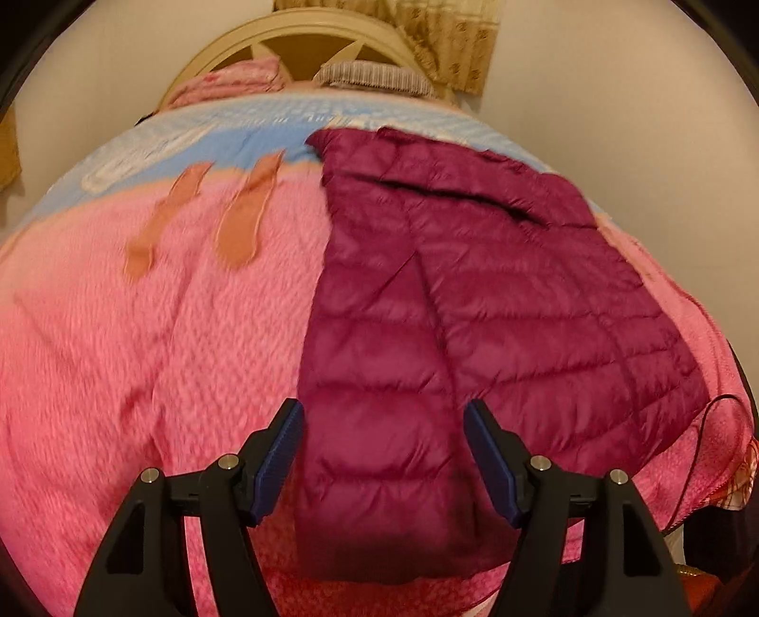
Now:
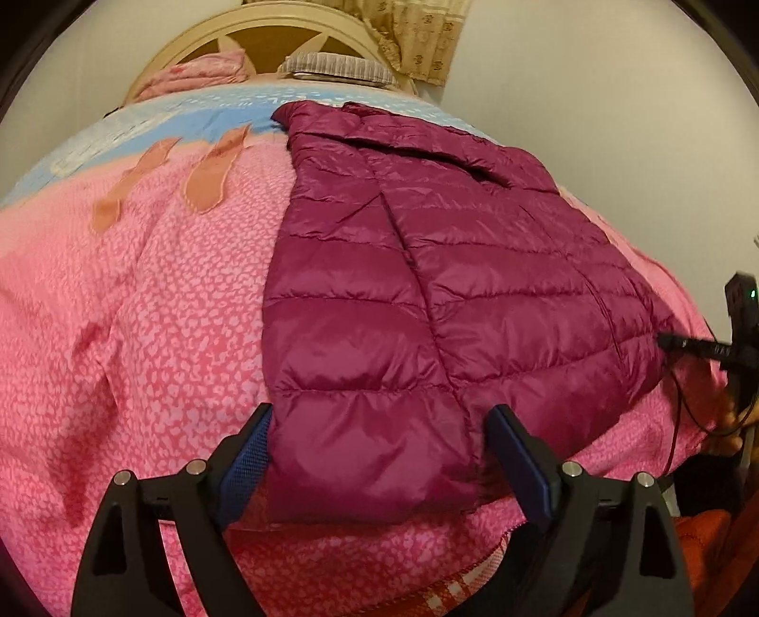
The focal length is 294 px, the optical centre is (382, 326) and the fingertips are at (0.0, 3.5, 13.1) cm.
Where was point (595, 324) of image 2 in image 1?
[616, 398]
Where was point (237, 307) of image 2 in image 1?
[273, 386]
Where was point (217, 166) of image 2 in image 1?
[250, 206]
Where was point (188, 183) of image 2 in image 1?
[220, 230]
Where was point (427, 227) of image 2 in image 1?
[460, 298]
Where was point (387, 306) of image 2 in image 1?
[415, 396]
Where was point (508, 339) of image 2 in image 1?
[526, 427]
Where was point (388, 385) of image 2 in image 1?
[409, 476]
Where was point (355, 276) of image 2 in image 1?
[386, 363]
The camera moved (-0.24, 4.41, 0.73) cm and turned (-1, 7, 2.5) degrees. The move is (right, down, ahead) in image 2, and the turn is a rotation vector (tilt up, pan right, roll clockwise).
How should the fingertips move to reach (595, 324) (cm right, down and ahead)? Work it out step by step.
In image 1: (616, 398)
Lens distortion: too large to triangulate
Depth ≈ 17.4 cm
Right of the camera ≈ 15.5 cm
Down from the camera ≈ -0.1 cm
From the fingertips = (right, down, depth) − fingertips = (15.5, -0.1, 17.4) − (0.0, 3.5, 13.1) = (15.5, -3.6, 4.3) cm
Between the fingers? no
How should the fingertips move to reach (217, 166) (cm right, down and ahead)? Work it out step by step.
In image 1: (250, 206)
Lens distortion: too large to triangulate
Depth ≈ 22.5 cm
Right of the camera ≈ -16.4 cm
Down from the camera ≈ -15.8 cm
From the fingertips = (right, down, depth) − fingertips = (-16.4, -15.8, 22.5) − (0.0, 3.5, 13.1) = (-16.4, -19.3, 9.4) cm
Between the fingers? no
